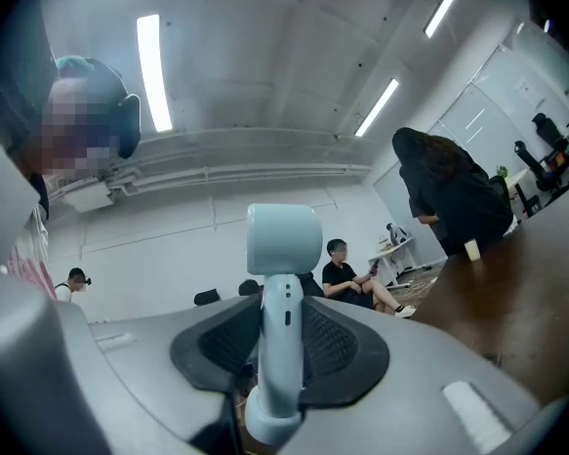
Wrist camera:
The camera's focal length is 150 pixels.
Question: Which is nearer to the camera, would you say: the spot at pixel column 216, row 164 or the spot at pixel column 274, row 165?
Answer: spot at pixel column 274, row 165

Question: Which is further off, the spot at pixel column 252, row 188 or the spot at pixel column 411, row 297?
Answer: spot at pixel column 252, row 188

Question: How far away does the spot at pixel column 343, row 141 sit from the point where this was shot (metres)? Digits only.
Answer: 3.34

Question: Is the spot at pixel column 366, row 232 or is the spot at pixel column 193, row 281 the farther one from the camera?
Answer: spot at pixel column 366, row 232

